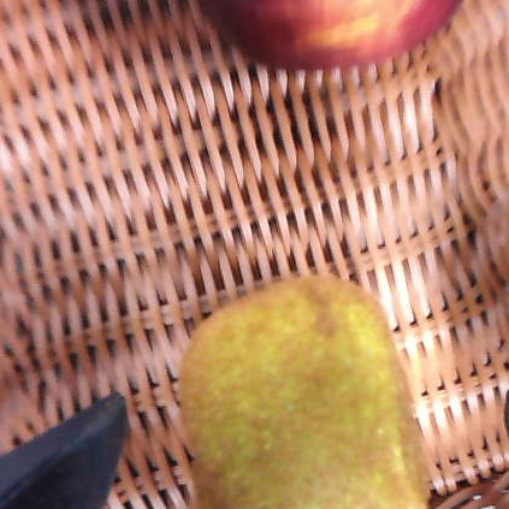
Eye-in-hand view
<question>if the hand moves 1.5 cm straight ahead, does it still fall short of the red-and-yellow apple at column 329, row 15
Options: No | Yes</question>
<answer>Yes</answer>
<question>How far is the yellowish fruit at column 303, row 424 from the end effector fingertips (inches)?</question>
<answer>0.5 in</answer>
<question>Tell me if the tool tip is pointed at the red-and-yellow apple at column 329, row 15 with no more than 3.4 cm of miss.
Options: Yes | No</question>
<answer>No</answer>
